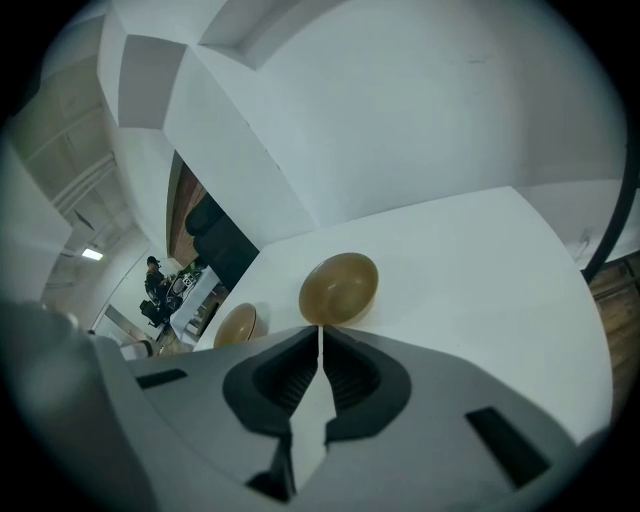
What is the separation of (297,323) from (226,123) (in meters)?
0.528

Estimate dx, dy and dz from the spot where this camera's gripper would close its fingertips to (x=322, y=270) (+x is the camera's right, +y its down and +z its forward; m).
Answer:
(0.014, -0.024, 0.137)

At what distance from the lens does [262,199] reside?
0.466 m

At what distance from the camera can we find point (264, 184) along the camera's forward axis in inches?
16.45

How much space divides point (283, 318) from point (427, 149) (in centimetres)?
43.6

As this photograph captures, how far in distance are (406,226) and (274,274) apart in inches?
13.70

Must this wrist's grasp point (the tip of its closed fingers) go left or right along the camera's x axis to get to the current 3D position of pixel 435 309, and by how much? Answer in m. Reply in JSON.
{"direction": "right", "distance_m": 0.147}

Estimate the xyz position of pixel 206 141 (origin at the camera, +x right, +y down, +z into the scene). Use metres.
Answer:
(-0.367, -0.366, 0.358)

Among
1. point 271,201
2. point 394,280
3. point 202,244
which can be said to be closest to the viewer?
point 394,280

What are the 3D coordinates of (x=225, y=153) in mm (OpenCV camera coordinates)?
(-289, -310, 376)

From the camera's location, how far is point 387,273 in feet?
0.732

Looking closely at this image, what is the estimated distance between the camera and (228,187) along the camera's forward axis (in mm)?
484

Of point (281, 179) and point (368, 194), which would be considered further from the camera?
point (281, 179)

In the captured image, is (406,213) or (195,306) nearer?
(406,213)

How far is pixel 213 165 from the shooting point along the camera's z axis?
1.403 ft

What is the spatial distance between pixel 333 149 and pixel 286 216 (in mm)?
257

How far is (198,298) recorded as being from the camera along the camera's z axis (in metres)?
0.958

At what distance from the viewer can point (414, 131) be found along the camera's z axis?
0.212 m

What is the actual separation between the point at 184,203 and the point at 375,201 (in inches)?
62.44

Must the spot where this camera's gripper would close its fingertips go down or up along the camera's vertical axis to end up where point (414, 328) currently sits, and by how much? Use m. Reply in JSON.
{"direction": "down", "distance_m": 0.035}

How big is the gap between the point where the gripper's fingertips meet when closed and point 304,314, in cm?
9.6

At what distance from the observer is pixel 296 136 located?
294 mm

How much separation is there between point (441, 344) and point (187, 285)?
1513mm

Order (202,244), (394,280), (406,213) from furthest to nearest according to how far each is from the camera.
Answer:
(202,244), (406,213), (394,280)

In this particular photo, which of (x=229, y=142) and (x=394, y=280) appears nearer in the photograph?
(x=394, y=280)

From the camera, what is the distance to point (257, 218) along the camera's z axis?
1.799 ft

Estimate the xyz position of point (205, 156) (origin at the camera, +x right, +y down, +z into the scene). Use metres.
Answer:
(-0.402, -0.343, 0.407)
